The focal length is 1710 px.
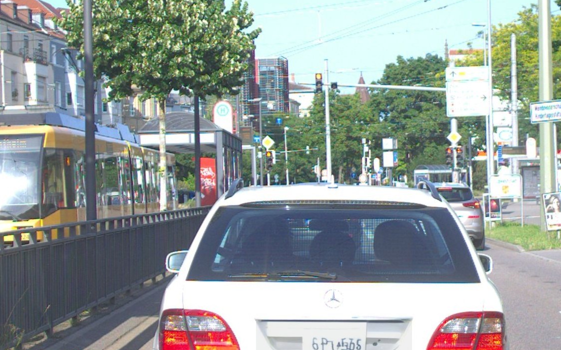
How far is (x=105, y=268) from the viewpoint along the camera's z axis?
56.6ft

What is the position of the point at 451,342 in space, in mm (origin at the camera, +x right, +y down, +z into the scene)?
(756, 737, 7550)

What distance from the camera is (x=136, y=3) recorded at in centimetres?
2935

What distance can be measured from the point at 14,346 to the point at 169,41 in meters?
17.6

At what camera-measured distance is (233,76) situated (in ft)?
96.4

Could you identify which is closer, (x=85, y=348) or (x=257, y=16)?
(x=85, y=348)

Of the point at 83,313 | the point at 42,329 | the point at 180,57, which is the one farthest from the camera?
the point at 180,57

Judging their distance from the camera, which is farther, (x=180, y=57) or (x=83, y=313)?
(x=180, y=57)

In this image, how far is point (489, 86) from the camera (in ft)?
222

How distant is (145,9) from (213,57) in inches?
55.6

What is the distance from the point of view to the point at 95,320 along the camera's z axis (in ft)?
53.3

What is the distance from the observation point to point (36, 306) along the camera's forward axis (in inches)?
522

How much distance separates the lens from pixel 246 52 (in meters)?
29.6

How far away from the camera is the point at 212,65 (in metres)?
29.1

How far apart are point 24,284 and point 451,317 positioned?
591 centimetres

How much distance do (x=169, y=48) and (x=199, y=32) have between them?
583mm

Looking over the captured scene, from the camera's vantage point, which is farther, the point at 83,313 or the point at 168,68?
the point at 168,68

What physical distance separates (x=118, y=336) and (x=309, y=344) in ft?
25.0

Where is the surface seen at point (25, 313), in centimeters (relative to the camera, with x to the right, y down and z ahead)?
(-190, 102, 1280)

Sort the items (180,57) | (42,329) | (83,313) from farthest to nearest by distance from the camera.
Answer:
(180,57), (83,313), (42,329)

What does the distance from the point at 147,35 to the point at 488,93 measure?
1568 inches

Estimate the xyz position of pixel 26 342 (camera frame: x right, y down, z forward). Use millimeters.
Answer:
(-1893, 1244, 12776)

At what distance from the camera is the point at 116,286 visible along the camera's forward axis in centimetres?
1794
